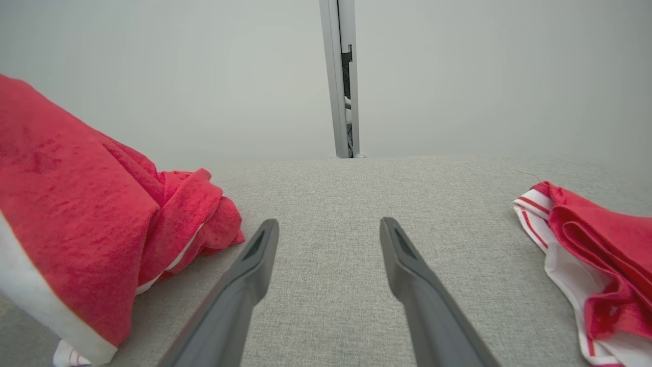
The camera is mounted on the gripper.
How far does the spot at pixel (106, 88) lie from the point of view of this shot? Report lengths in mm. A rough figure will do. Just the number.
676
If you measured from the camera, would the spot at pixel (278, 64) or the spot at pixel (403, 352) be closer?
spot at pixel (403, 352)
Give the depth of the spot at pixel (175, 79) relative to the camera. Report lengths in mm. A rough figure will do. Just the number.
639
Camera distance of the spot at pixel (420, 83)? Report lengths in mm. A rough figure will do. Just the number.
577
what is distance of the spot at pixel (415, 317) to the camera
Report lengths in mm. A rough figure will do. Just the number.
72
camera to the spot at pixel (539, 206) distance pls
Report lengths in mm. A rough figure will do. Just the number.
219
